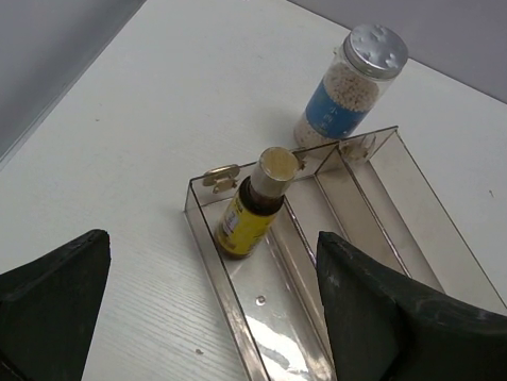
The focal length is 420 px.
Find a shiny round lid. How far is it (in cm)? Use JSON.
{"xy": [376, 51], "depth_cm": 37.1}
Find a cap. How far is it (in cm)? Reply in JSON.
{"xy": [277, 167], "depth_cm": 28.8}
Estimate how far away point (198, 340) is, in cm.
37.3
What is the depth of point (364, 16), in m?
0.582
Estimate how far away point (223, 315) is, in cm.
38.7
